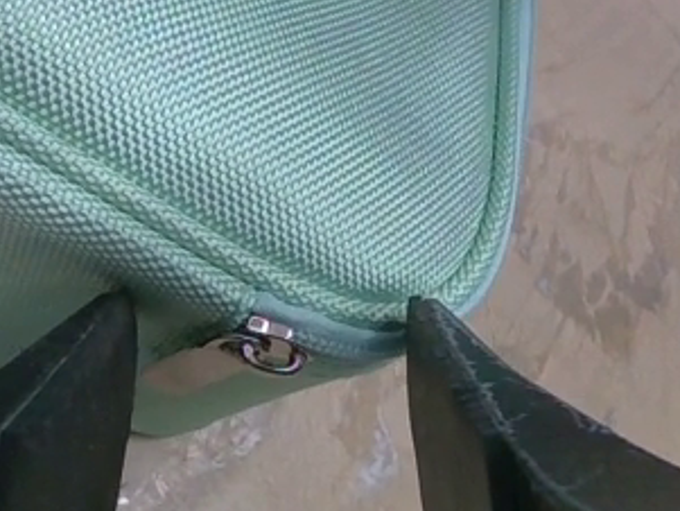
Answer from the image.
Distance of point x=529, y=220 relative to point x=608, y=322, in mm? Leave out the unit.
52
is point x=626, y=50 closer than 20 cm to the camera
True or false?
false
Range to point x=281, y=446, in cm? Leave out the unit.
24.1
